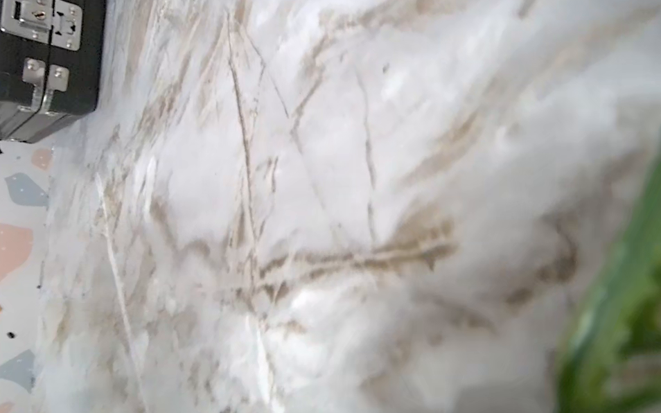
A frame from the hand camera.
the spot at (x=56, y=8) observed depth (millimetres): 308
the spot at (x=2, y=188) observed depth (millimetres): 476
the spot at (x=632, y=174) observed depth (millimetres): 73
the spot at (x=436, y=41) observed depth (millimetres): 107
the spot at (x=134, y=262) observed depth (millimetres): 253
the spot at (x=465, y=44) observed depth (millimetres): 100
